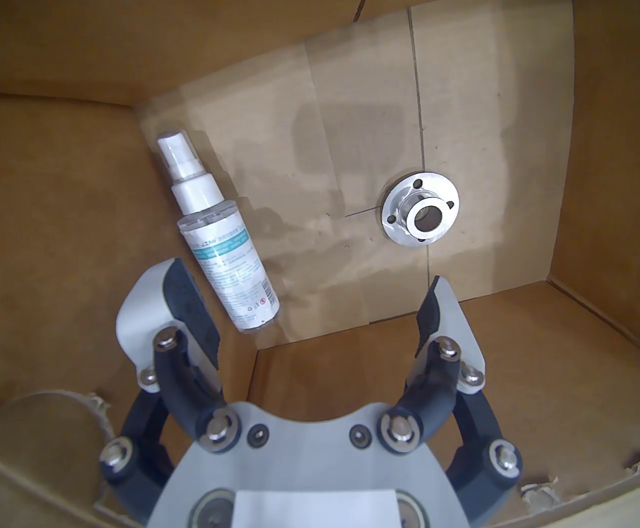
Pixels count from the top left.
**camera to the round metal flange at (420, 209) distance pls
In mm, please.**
162 millimeters.

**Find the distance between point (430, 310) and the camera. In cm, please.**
10.7 centimeters.

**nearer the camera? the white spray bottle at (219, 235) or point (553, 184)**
The white spray bottle at (219, 235).

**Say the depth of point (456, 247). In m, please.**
0.203 meters.

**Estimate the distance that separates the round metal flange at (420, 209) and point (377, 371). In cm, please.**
12.8 centimeters.

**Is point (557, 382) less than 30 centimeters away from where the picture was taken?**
Yep.

